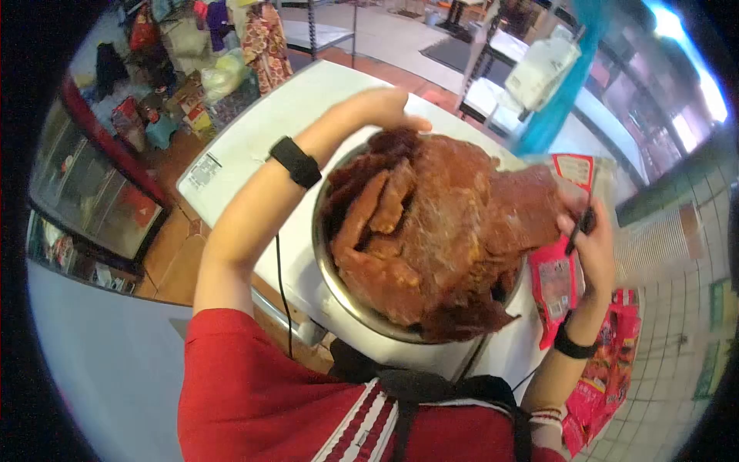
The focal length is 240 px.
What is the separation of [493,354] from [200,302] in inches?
20.62

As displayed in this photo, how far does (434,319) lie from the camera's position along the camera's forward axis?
1.010 feet

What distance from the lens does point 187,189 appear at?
1.517 ft

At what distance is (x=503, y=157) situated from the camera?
2.094 feet

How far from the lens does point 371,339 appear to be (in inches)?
16.53

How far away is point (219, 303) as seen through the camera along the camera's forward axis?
171 mm

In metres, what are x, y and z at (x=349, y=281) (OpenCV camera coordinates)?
(-0.050, 0.060, 0.313)

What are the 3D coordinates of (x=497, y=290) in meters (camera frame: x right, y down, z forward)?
(0.167, 0.079, 0.324)

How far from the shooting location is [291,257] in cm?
43.4

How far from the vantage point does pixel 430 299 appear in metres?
0.278

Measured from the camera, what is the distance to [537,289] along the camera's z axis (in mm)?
468

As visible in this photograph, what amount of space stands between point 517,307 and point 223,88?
6.280ft

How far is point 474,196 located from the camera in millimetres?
257

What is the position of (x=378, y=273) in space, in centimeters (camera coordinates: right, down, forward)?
(-0.9, 4.1, 26.9)
